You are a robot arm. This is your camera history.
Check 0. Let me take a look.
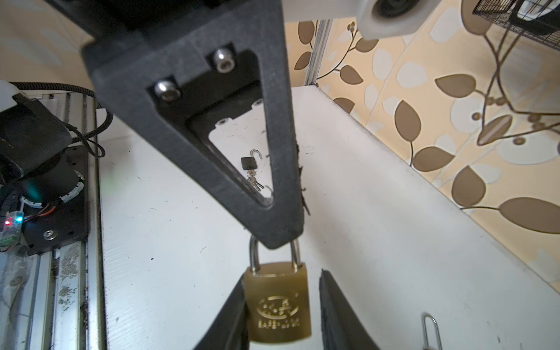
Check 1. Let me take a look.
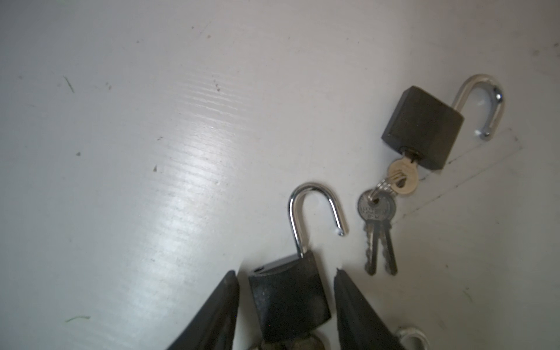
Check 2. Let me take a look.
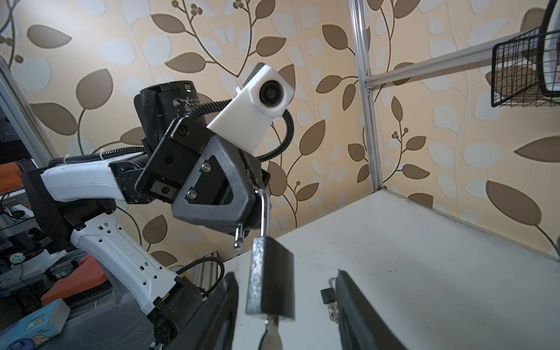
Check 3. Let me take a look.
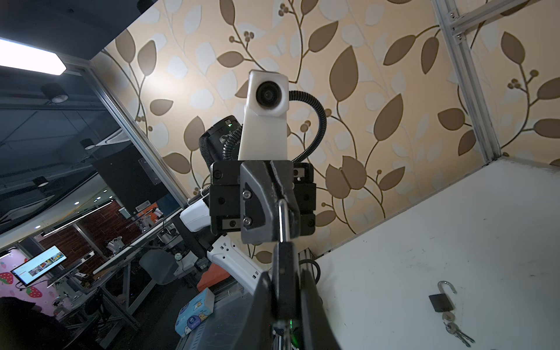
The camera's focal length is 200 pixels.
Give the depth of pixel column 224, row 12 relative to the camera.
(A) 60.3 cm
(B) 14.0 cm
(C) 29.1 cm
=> (A) 60.3 cm
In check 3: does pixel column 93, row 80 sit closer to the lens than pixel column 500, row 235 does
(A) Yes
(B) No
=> (B) No
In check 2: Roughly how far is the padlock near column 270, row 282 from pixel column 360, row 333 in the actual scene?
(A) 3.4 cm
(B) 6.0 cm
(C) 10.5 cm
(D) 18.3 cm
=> (A) 3.4 cm
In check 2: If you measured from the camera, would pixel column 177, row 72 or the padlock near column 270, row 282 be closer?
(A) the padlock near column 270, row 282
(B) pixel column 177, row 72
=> (A) the padlock near column 270, row 282
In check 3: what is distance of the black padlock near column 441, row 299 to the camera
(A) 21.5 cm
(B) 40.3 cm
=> (B) 40.3 cm
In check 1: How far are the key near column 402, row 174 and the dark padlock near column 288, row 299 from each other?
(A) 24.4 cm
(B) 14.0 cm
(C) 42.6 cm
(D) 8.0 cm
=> (D) 8.0 cm
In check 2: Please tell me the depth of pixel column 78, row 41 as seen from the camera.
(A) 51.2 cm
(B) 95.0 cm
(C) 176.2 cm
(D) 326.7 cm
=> (A) 51.2 cm
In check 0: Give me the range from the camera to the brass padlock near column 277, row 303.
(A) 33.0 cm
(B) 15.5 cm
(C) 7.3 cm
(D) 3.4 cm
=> (C) 7.3 cm
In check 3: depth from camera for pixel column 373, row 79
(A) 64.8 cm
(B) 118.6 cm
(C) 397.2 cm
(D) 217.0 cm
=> (A) 64.8 cm
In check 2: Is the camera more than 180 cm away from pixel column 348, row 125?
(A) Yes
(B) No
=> (B) No
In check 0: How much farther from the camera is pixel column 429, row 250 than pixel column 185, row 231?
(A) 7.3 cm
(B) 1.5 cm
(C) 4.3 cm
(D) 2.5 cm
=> (A) 7.3 cm
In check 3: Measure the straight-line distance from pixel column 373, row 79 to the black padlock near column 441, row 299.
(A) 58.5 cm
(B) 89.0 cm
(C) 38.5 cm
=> (A) 58.5 cm
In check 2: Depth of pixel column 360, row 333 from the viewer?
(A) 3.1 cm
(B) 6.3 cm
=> (B) 6.3 cm
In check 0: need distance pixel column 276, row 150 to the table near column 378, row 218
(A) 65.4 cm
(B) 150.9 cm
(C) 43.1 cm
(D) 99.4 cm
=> (C) 43.1 cm
